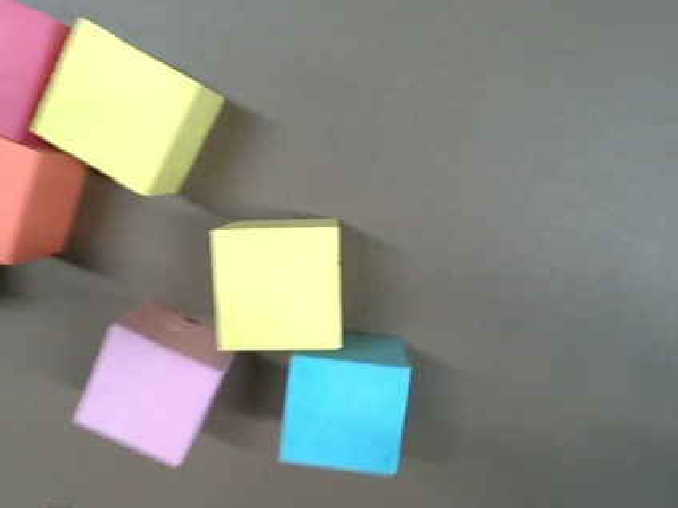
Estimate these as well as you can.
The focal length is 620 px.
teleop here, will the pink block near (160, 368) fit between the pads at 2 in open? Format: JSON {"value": false}
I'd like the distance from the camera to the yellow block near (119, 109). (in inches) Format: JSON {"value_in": 11.4}
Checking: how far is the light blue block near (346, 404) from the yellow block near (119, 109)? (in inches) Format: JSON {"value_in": 7.1}
